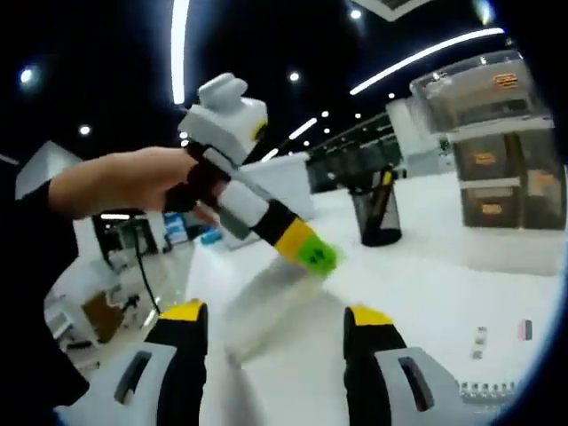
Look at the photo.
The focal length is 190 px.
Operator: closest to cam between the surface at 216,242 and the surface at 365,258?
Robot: the surface at 365,258
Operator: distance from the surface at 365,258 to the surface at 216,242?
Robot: approx. 2.4 feet
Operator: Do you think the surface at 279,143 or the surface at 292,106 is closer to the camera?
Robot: the surface at 292,106
